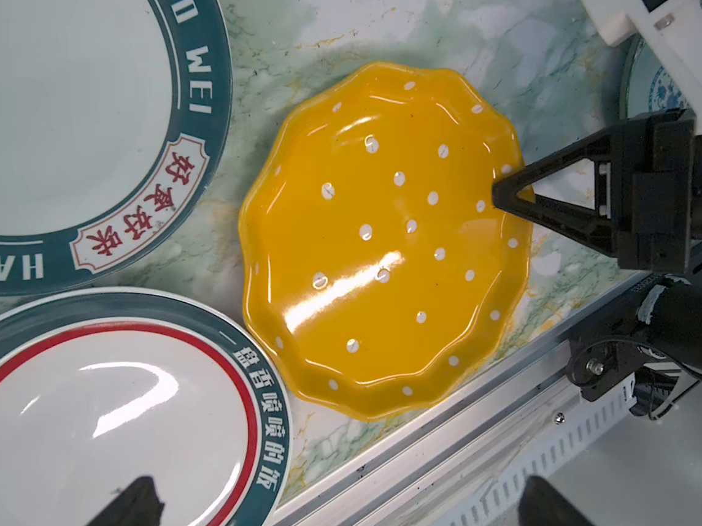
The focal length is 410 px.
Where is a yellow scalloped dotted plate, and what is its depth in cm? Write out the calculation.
Pixel: (385, 239)
Endpoints: (377, 62), (394, 413)
Apparent span = √((394 - 377)² + (413 - 62)²) = 351 px
True span ≈ 20.1 cm
Depth = focal length × true span / apparent span = 410 × 20.1 / 351 = 23.5 cm
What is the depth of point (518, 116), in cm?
28.3
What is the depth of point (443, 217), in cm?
27.1
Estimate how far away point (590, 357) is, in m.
0.340
